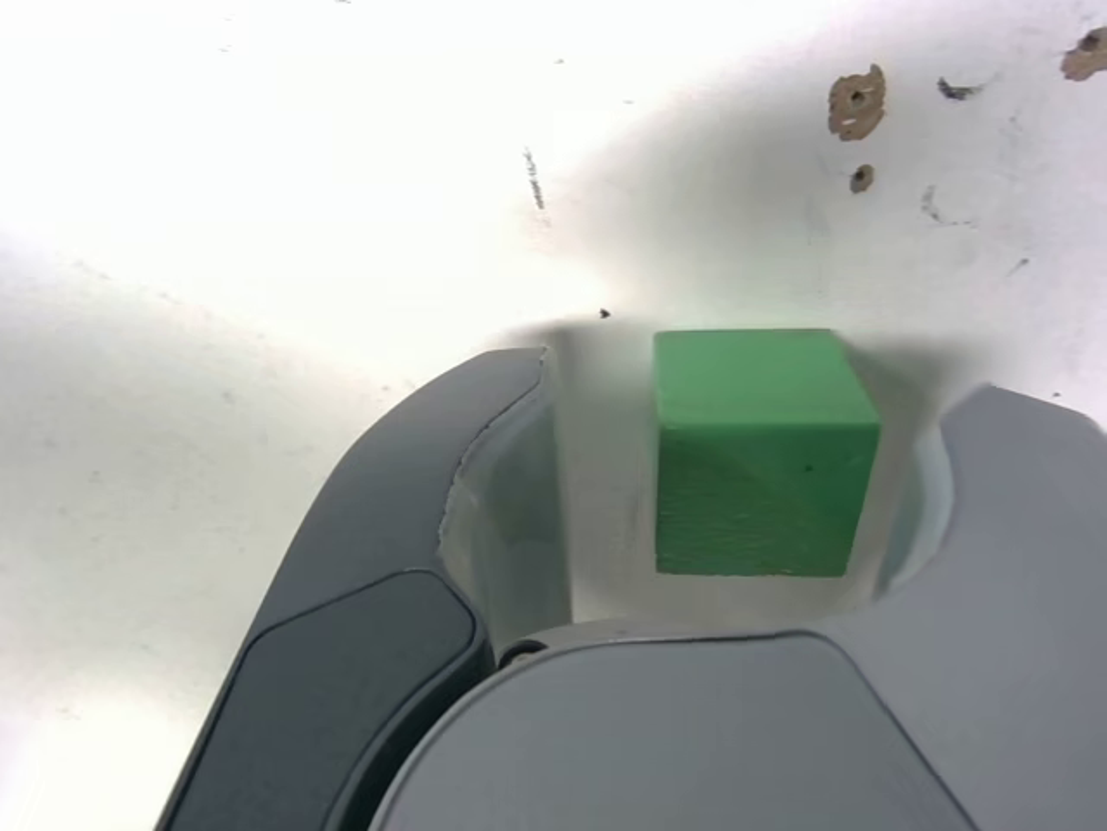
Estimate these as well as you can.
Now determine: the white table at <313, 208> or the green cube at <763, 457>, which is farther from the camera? the white table
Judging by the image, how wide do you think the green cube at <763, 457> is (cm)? about 4 cm
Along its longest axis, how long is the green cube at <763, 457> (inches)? about 2 in
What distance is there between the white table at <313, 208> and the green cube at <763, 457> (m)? about 0.11 m
